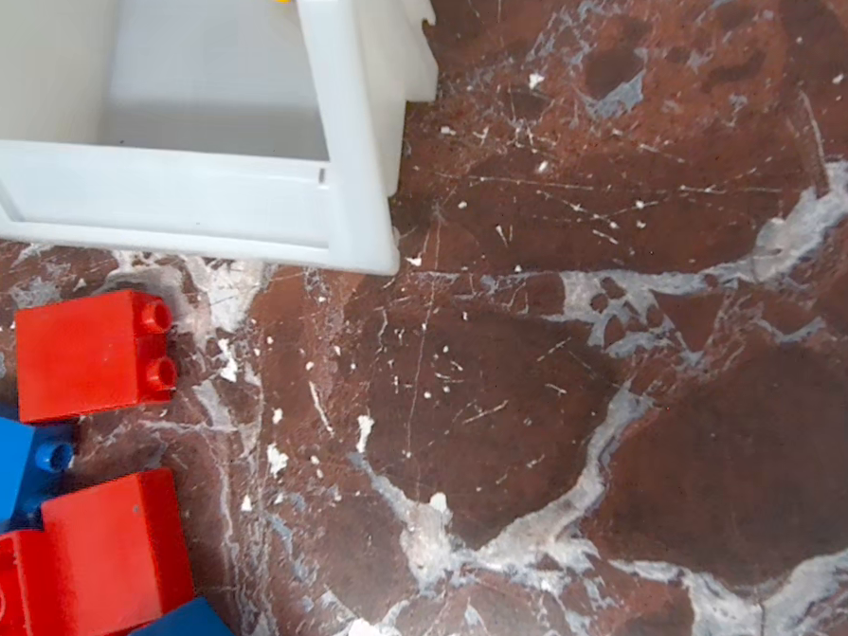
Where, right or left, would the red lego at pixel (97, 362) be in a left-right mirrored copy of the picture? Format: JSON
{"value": "right"}
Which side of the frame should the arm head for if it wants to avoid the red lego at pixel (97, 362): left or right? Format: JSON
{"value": "right"}
